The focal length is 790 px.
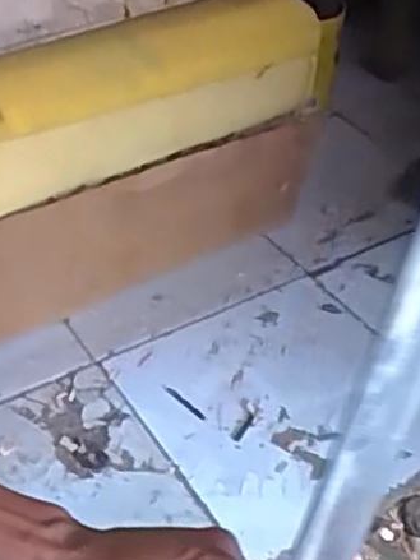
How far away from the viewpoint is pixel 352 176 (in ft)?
3.953

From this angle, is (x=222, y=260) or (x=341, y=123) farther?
(x=341, y=123)

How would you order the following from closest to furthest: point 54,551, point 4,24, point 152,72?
1. point 54,551
2. point 4,24
3. point 152,72

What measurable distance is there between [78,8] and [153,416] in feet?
1.312

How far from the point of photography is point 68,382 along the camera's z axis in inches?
32.72

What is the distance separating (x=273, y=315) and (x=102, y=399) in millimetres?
230

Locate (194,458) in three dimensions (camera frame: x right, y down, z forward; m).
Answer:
(-0.015, 0.175, 0.771)

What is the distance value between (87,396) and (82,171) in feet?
0.760

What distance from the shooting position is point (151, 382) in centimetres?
83.8

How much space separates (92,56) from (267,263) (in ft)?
1.151

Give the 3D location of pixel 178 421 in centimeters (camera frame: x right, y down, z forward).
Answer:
(-3.3, 14.4, 80.2)

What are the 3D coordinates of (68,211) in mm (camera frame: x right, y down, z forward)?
(-146, -71, 812)

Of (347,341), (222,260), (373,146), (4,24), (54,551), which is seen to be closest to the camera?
(54,551)

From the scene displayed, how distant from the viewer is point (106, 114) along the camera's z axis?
0.763 meters

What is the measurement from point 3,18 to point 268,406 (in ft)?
1.474

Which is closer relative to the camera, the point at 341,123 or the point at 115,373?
the point at 115,373

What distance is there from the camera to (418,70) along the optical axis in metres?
1.300

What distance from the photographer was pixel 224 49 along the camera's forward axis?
32.01 inches

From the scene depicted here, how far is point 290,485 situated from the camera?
0.756 m

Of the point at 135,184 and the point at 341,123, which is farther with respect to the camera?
the point at 341,123

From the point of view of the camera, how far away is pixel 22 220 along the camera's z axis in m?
0.788

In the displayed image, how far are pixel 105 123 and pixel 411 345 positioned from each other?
1.806 feet

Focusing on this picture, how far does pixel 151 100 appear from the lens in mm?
782
